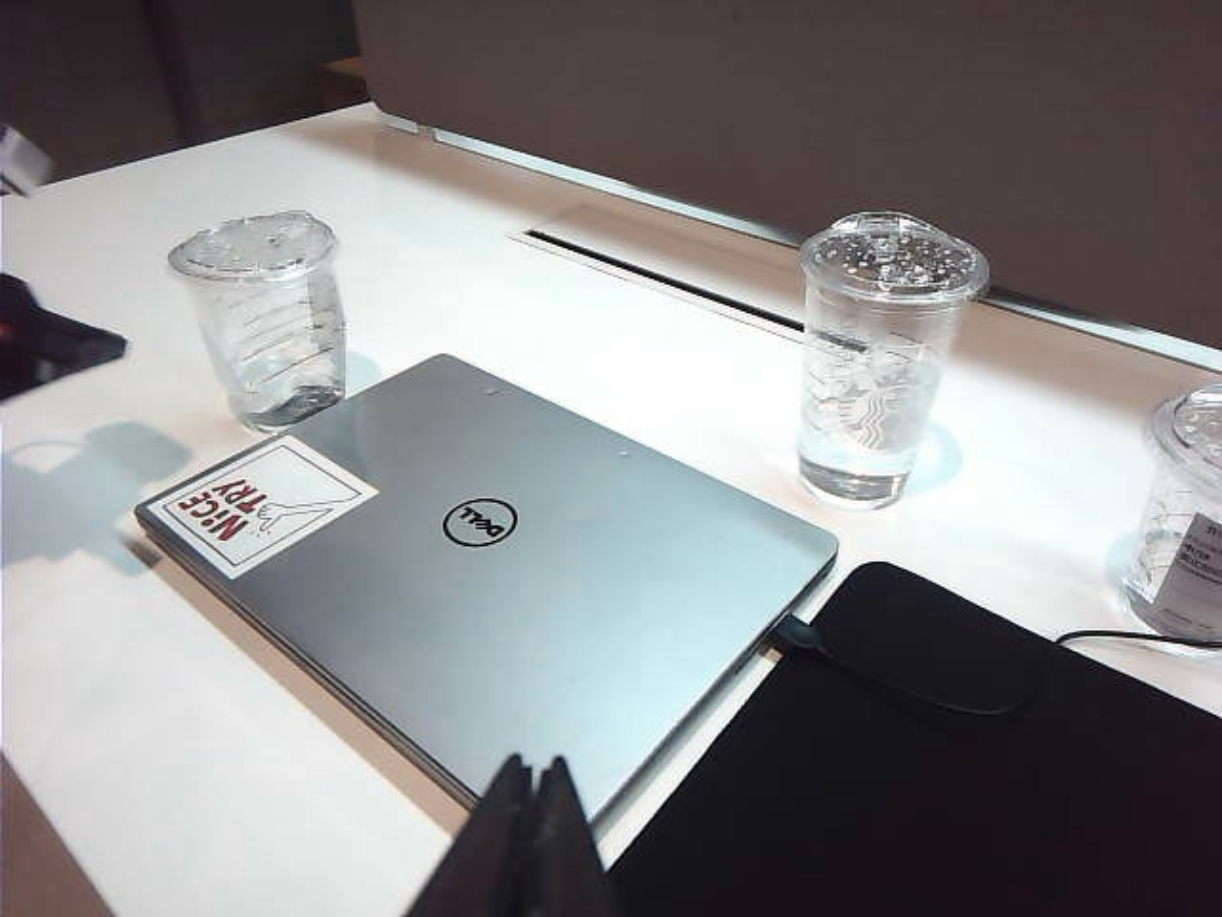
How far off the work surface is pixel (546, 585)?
about 1.8 centimeters
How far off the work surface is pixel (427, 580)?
about 1.8 centimeters
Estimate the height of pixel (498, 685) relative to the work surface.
about 1.6 centimeters
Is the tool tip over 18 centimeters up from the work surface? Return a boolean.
true
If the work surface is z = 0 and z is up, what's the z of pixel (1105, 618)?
about 0.0 centimeters
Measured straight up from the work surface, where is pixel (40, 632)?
about 0.0 centimeters
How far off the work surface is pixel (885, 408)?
about 7.2 centimeters
